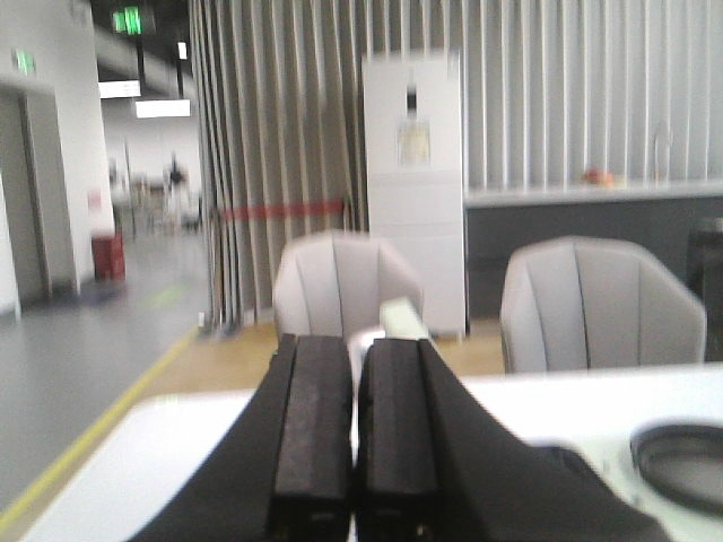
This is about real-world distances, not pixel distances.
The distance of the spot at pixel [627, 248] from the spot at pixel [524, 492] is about 154.0 cm.
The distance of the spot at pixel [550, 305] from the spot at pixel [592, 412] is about 62.7 cm.
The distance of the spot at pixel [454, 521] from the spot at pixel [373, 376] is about 3.4 cm.
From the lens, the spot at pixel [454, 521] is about 7.2 cm away.
